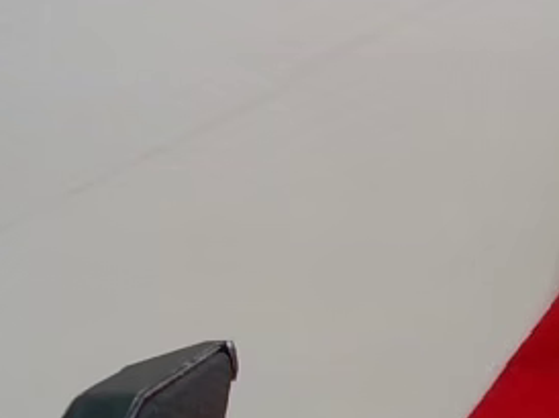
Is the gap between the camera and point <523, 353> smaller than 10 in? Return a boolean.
true

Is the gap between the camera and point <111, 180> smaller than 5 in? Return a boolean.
false

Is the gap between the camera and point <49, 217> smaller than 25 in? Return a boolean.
true

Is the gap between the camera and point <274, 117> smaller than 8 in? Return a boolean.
false

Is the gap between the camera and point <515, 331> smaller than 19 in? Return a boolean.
true

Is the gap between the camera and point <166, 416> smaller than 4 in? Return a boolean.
true

